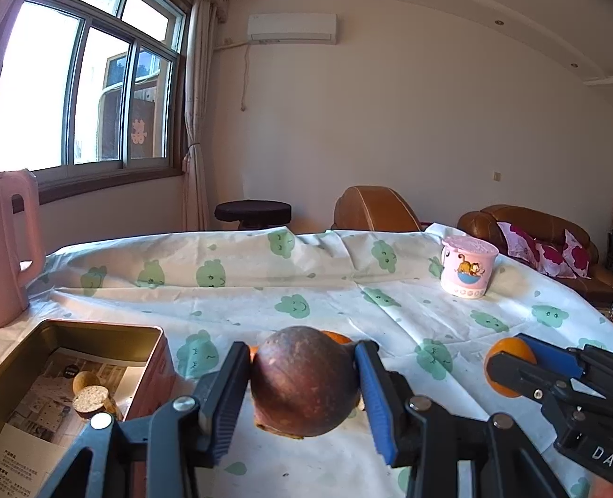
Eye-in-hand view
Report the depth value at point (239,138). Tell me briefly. 2.45 metres from the camera.
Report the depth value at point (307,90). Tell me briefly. 2.31 metres from the camera.
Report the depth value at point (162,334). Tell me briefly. 0.21 metres from the camera.
